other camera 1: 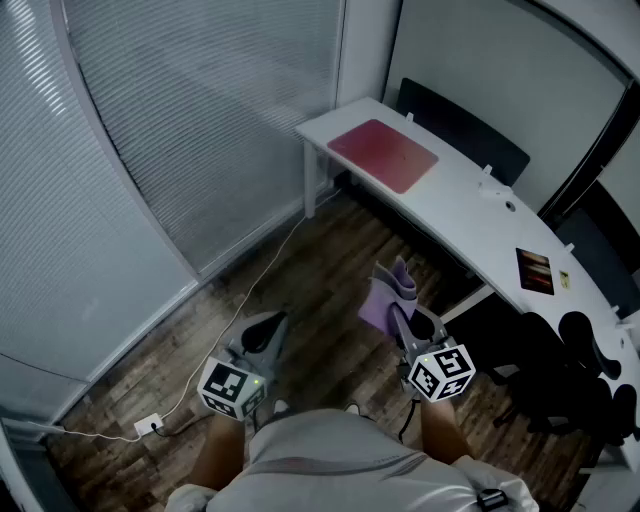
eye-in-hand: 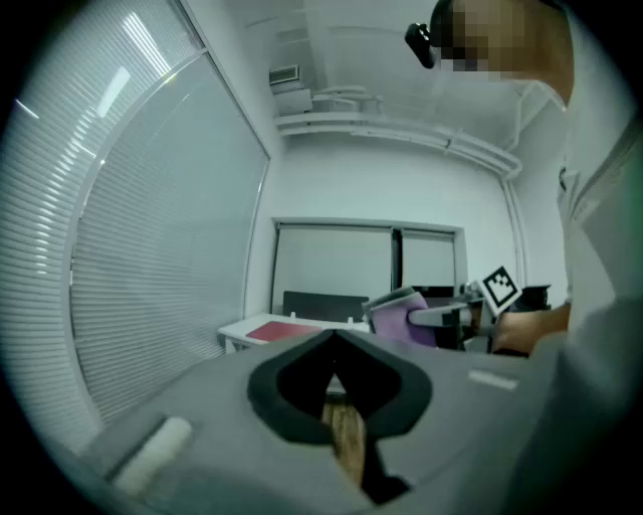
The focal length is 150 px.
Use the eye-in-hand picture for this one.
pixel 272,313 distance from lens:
1.6 meters
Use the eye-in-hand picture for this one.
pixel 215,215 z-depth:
0.9 meters
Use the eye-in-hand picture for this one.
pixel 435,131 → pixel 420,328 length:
2.2 meters
